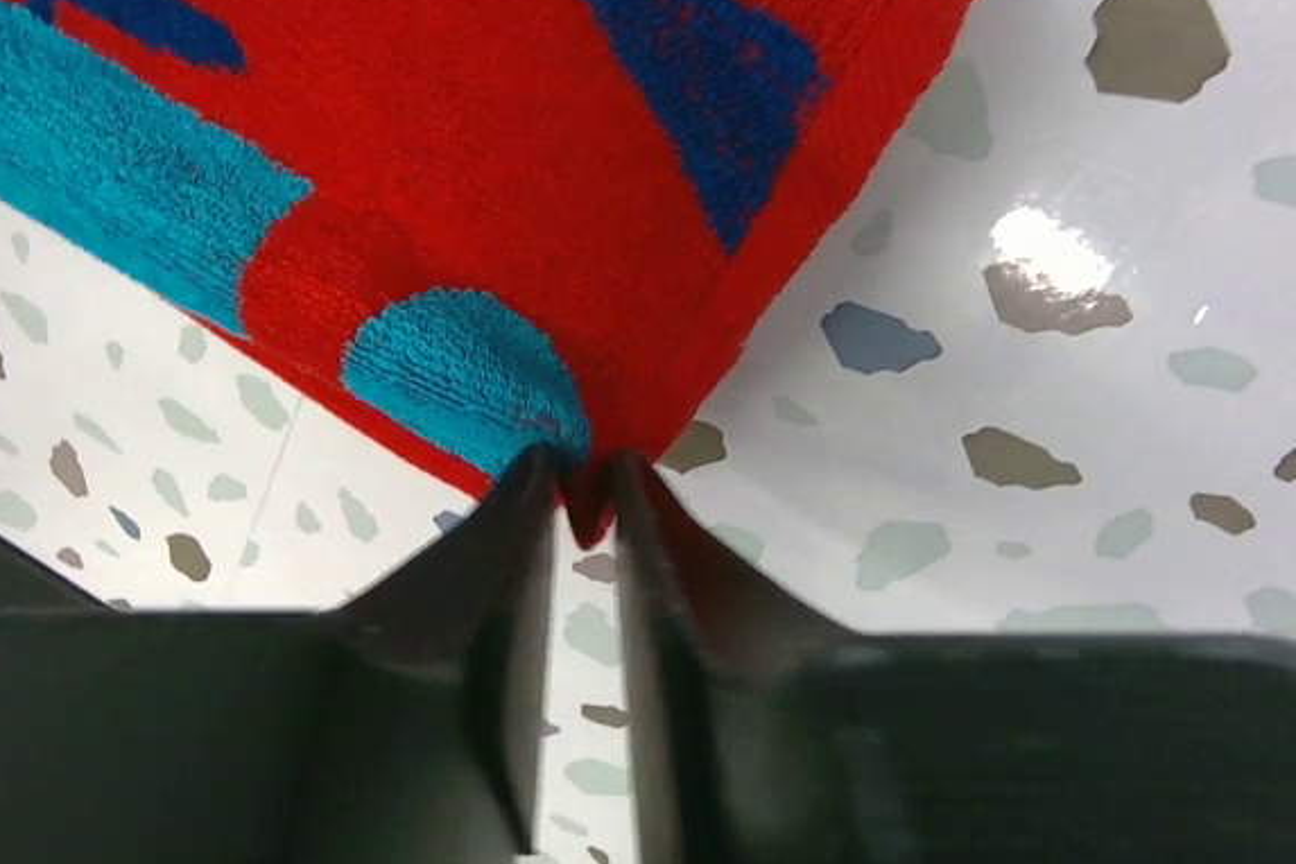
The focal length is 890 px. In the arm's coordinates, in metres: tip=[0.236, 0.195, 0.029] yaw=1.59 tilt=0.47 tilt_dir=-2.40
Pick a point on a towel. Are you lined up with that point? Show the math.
Towel: at (473, 102)
Going straight down, the gripper lands at: (581, 466)
Gap right in the image ≈ -0.022 m
Gap up in the image ≈ 0.055 m
Image right, in the arm's axes = (cos(yaw), sin(yaw)) = (cos(1.59), sin(1.59)) = (-0.019, 1.000)
Image up, in the arm's axes = (-sin(yaw), cos(yaw)) = (-1.000, -0.019)
Move = gap right × image right + gap up × image up = -0.022 × (-0.019, 1.000) + 0.055 × (-1.000, -0.019) = (-0.055, -0.023) m
Goal = tip + move = (0.236, 0.195) + (-0.055, -0.023) = (0.181, 0.172) m
Length of the move = √((-0.055)² + (-0.023)²) = 0.060 m
Lined up (within 0.02 m)? 0.060 ≥ 0.02, so no
